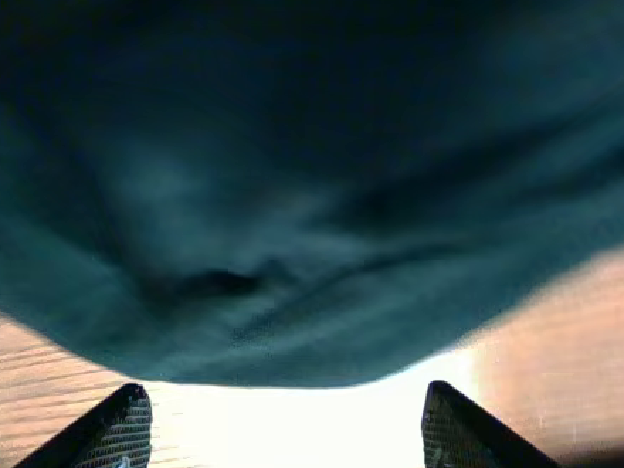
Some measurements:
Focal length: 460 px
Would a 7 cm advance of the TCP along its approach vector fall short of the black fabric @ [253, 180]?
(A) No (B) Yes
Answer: A
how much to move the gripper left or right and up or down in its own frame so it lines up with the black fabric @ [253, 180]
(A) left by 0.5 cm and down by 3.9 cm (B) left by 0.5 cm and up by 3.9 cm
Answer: B
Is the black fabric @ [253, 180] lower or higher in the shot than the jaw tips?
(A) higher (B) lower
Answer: A
